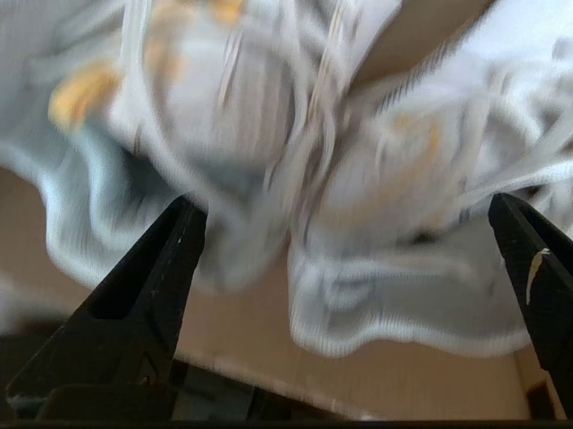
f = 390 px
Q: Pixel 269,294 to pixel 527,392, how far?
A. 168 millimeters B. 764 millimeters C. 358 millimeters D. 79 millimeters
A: A
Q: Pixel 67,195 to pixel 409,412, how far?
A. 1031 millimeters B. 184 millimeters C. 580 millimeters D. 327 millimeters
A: B
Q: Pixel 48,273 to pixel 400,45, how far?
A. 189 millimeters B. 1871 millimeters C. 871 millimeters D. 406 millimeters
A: A
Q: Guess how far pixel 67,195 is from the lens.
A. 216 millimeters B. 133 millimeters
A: B
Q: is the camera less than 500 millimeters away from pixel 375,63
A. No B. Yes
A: B
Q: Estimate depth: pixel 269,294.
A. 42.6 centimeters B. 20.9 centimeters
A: B
